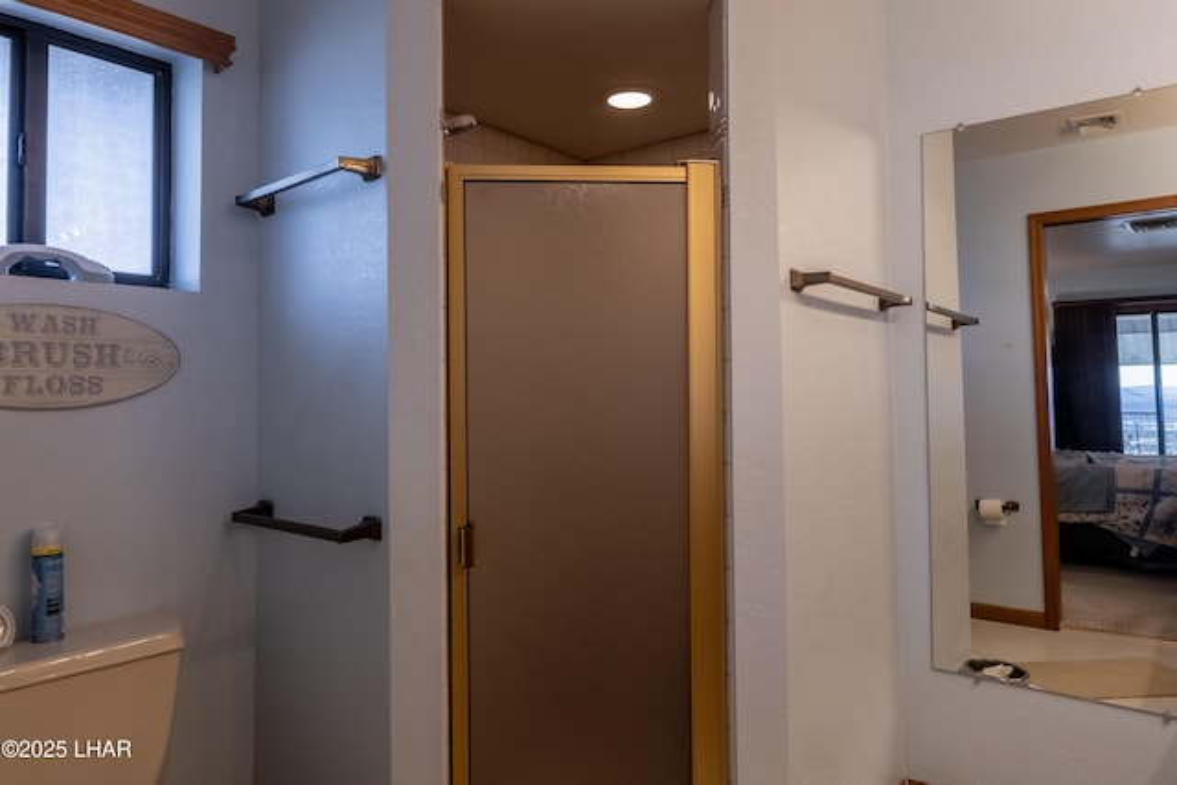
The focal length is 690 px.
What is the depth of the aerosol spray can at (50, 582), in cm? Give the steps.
Endpoints: (47, 522), (47, 642)
True size ≈ 24.2 cm
Size in the image = 642 - 522 = 120 px
Depth = focal length × true size / size in the image = 690 × 24.2 / 120 = 139.2 cm
